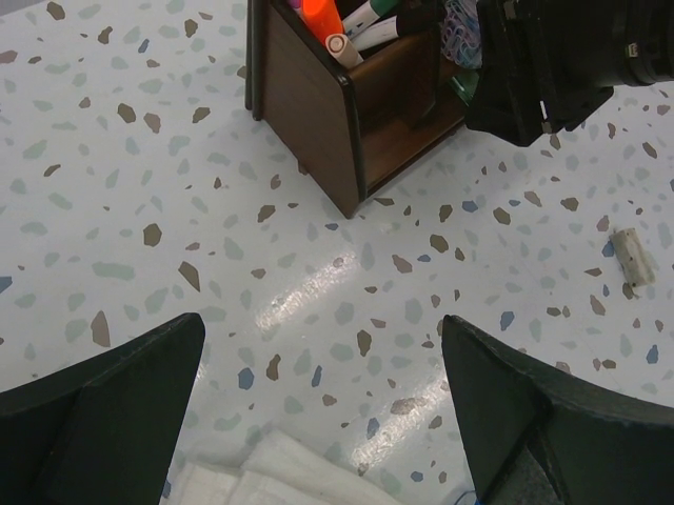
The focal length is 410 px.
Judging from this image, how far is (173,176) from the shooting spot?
34.0 cm

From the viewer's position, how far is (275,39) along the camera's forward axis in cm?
26.4

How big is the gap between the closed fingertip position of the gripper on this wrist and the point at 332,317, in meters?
0.185

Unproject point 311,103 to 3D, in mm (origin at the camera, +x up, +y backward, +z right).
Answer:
(102, -275, -22)

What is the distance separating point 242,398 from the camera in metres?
0.305

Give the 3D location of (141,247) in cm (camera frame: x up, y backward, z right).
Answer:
(0.6, -32.0, -15.9)

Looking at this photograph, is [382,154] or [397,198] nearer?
[382,154]

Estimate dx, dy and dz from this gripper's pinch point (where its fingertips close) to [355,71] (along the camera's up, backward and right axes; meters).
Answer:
(0.132, -0.090, 0.015)

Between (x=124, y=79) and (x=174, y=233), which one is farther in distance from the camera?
(x=124, y=79)

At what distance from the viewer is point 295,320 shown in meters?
0.326

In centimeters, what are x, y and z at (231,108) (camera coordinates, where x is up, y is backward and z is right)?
(13.1, -36.5, -10.0)

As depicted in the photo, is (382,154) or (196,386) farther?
(382,154)

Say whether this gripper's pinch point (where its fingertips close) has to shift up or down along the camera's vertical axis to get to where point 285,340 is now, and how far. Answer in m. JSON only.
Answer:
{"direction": "down", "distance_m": 0.042}

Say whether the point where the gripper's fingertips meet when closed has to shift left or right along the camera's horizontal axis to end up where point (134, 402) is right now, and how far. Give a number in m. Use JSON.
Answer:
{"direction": "left", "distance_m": 0.042}

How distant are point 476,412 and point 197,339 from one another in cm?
9.3

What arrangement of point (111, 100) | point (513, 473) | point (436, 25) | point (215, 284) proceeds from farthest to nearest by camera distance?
point (111, 100), point (215, 284), point (436, 25), point (513, 473)

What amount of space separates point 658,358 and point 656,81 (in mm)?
273

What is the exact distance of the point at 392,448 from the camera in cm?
31.3

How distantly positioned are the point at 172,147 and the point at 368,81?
0.189 m

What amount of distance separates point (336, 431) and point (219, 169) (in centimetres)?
23.3

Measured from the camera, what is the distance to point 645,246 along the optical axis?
403 millimetres

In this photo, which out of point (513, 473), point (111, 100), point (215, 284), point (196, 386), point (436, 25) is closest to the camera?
point (513, 473)

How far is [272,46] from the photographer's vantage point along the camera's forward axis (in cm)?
27.4

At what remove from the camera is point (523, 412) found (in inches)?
3.32

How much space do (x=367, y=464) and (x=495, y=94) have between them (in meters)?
0.290

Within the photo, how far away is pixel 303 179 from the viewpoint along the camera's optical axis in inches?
14.13

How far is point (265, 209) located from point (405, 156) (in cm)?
12.4
